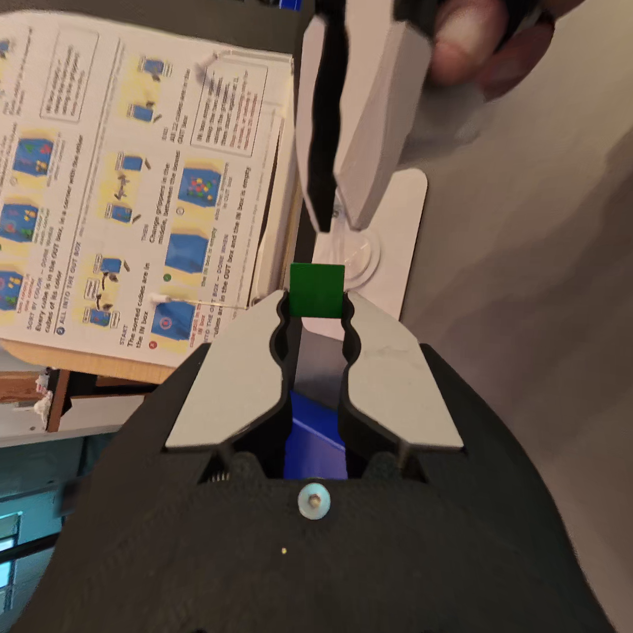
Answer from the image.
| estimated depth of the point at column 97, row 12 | 0.230 m. |
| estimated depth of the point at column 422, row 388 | 0.076 m. |
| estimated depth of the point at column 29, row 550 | 1.084 m. |
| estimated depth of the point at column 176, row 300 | 0.222 m. |
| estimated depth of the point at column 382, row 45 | 0.077 m. |
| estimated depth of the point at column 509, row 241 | 0.248 m. |
